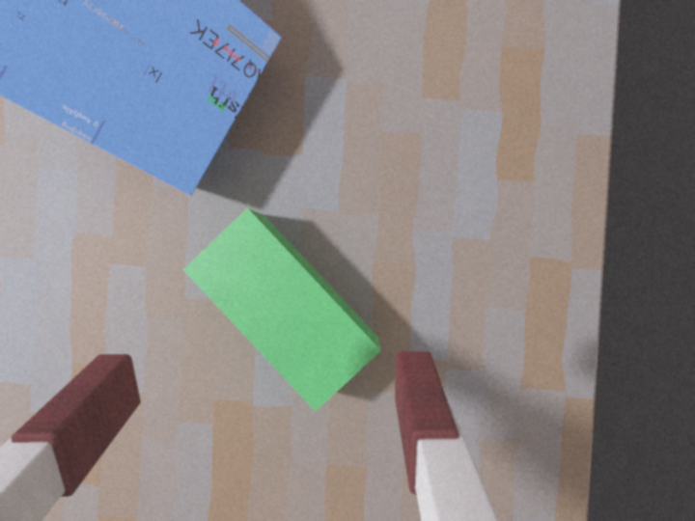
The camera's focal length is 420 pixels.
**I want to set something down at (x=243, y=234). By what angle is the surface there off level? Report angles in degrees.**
0°

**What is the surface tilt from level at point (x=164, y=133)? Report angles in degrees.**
36°

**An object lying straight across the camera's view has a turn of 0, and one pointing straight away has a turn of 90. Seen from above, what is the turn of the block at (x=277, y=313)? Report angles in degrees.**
47°

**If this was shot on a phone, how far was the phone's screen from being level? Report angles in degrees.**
2°

